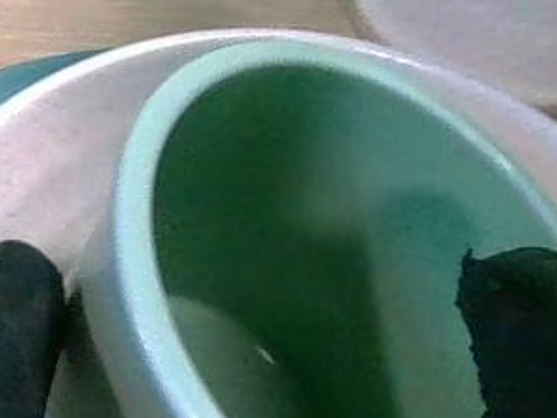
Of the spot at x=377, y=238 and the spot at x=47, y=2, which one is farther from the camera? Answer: the spot at x=47, y=2
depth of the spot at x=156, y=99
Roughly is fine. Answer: 4 inches
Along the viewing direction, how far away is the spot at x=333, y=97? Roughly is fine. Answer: 5 inches
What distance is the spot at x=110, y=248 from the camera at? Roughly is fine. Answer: 3 inches
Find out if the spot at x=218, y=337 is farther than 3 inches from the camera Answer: yes
